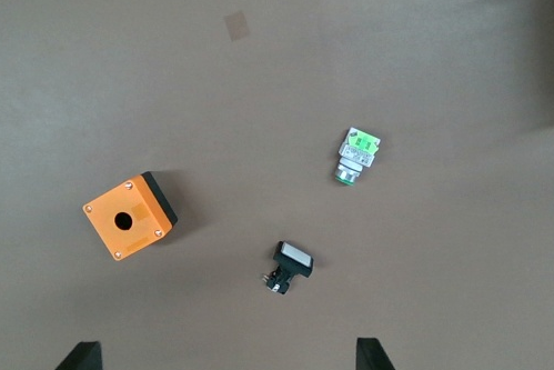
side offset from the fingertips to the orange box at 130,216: left by 14.0 centimeters
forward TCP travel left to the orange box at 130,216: 33.9 centimeters
